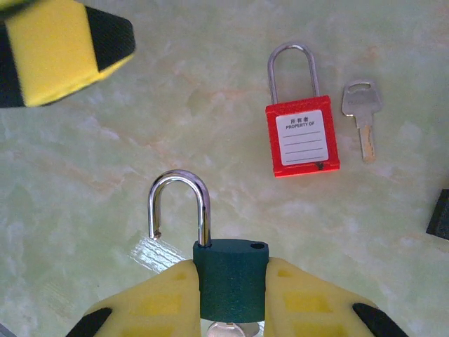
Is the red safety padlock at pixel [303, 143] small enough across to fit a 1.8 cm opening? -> no
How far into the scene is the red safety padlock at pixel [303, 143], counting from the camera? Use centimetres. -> around 16.3 cm
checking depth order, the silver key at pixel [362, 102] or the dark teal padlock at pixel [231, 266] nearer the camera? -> the dark teal padlock
